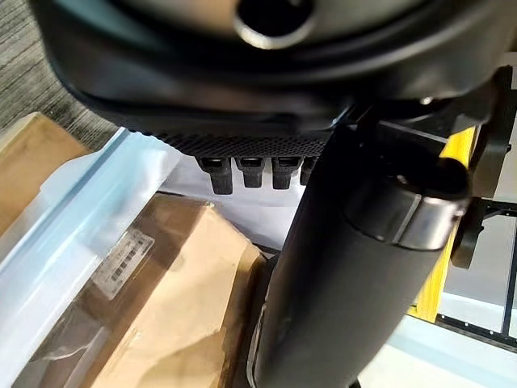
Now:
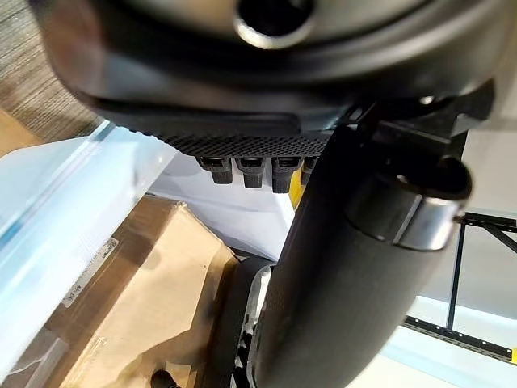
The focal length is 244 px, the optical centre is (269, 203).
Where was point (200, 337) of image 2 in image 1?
[230, 336]
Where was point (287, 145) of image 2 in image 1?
on the gripper
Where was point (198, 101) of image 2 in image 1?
on the gripper
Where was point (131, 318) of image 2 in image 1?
[164, 312]
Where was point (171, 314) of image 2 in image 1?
[202, 310]
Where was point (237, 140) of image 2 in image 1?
on the gripper
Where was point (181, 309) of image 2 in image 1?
[211, 306]
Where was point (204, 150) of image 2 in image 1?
on the gripper
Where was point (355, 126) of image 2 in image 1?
on the gripper
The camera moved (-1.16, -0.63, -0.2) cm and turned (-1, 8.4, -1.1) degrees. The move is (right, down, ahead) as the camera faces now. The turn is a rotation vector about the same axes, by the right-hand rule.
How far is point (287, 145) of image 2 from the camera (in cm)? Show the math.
Same point in image 1: it moves with the camera, so can't triangulate
Estimated depth ≈ 8.4 cm
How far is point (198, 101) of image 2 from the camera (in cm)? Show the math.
Same point in image 1: it moves with the camera, so can't triangulate
Estimated depth ≈ 5.0 cm
